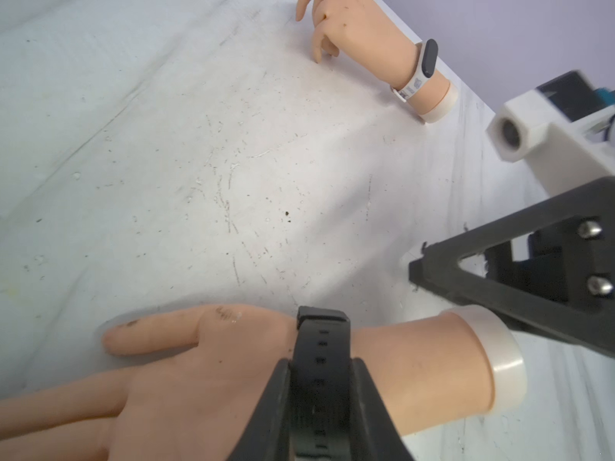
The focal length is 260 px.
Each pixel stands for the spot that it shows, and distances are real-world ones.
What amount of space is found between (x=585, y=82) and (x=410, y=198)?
0.146 m

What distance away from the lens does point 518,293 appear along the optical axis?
0.106 metres

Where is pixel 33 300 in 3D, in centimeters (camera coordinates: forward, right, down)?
(14.4, -14.2, 3.4)

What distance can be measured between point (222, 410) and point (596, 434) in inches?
12.70

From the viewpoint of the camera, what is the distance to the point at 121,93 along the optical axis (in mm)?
213

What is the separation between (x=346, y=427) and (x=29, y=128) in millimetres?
249

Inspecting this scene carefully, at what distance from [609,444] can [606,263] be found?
252 mm

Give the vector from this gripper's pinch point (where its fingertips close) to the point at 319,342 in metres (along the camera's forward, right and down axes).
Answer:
(0.006, -0.001, -0.008)

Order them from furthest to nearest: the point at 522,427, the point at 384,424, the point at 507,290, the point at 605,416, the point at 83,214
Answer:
1. the point at 605,416
2. the point at 522,427
3. the point at 83,214
4. the point at 507,290
5. the point at 384,424

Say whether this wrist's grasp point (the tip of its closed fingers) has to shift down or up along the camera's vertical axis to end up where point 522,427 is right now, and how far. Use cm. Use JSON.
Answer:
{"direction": "down", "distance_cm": 9.7}

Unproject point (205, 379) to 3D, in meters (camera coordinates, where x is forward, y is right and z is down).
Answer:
(0.120, -0.045, 0.062)

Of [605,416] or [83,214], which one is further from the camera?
[605,416]

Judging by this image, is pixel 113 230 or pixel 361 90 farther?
pixel 361 90

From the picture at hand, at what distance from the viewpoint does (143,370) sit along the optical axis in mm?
125

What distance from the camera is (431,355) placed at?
0.116m

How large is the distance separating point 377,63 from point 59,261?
1.032 feet

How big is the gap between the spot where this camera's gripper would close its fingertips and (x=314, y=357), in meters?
0.006

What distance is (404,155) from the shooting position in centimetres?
29.3

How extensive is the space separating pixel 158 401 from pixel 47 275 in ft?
0.317

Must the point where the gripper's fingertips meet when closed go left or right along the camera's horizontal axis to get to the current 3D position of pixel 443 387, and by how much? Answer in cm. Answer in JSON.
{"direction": "right", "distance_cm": 5.4}

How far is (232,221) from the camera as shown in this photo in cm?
19.5

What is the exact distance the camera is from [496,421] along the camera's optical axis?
0.627 ft

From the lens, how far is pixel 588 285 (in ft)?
0.323

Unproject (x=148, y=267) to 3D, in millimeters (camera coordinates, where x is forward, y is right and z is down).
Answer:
(166, -97, 21)

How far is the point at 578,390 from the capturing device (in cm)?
22.9

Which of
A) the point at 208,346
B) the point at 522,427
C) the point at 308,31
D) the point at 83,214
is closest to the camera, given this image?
the point at 208,346

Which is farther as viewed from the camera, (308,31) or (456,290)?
(308,31)
